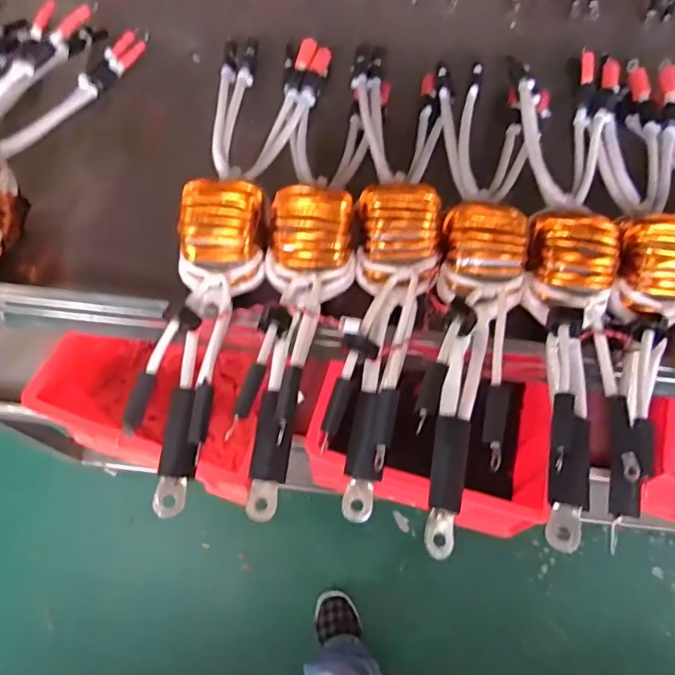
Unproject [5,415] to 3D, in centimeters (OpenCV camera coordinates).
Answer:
(-51.3, 12.1, 86.3)

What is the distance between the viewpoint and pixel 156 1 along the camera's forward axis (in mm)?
685

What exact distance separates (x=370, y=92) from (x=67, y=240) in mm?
344

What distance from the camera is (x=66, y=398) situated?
0.714 meters

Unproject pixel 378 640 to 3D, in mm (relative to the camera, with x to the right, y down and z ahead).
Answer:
(92, 680, 1222)

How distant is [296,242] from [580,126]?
296mm

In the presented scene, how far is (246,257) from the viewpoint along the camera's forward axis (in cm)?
42.9

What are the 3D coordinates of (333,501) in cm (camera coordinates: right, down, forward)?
(-0.8, 39.1, 131.2)

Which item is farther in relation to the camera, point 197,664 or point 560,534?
point 197,664

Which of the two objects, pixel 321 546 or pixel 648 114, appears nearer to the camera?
pixel 648 114

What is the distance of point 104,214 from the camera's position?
1.993 feet

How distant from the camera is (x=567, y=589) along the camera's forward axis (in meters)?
1.297

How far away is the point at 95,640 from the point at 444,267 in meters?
1.302

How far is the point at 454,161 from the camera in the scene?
1.598 ft

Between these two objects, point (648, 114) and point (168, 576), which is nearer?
point (648, 114)

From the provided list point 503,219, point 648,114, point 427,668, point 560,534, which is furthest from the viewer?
point 427,668

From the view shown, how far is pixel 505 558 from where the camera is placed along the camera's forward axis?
4.368ft

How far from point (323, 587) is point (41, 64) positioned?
1144mm

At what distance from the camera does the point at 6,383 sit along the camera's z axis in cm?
87.7

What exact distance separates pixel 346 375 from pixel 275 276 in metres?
0.099

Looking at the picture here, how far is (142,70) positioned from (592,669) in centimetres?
146.5

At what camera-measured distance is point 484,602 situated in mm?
1347

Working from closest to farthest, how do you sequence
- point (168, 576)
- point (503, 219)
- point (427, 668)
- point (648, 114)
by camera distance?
point (503, 219) → point (648, 114) → point (427, 668) → point (168, 576)
